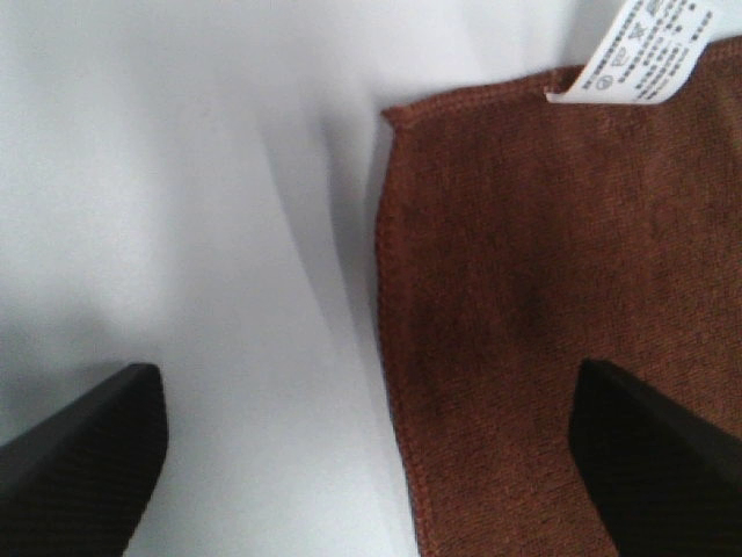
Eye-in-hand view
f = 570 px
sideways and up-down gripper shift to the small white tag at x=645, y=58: 0.06 m to the right, then 0.07 m up
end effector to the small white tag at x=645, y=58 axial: 0.03 m
